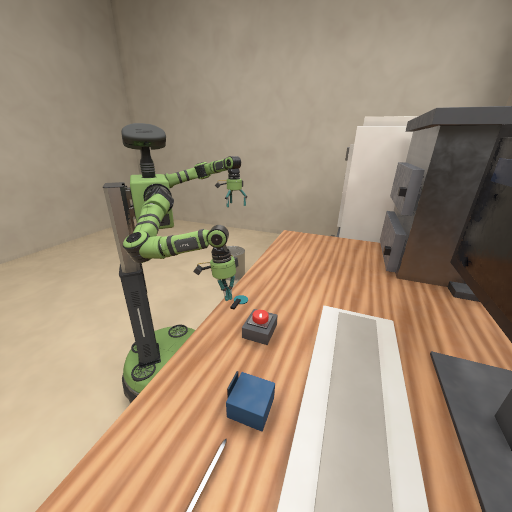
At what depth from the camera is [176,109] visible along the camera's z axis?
432.1cm

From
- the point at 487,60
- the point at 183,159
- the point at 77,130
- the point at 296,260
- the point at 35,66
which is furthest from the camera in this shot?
the point at 183,159

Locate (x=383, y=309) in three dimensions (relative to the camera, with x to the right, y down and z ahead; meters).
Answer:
(0.554, 0.233, 1.089)

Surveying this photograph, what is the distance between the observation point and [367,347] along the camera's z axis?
84.6cm

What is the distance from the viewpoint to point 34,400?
1574mm

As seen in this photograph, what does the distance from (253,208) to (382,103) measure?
7.860ft

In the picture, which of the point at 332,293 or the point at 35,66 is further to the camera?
the point at 35,66

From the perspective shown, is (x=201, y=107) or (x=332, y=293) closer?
(x=332, y=293)

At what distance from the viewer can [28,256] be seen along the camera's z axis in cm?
348.2

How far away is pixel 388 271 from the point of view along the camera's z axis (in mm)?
1416

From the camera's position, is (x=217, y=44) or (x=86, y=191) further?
(x=86, y=191)

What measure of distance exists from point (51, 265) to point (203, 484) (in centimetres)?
375.3

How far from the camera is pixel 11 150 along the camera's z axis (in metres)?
3.176

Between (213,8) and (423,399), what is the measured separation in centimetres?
496.9

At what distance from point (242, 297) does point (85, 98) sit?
4.627 m

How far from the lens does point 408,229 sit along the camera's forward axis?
1271 millimetres

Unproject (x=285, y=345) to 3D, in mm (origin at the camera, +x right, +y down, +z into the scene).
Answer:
(104, 317, 886)

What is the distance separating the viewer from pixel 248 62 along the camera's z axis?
3.662 metres

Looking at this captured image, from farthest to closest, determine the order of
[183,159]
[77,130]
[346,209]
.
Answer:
[183,159]
[77,130]
[346,209]

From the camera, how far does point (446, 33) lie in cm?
285.0

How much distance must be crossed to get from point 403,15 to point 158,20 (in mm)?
3473

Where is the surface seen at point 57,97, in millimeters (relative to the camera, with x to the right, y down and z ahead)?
(-2817, -2249, 3553)

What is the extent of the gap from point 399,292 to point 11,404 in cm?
235.3
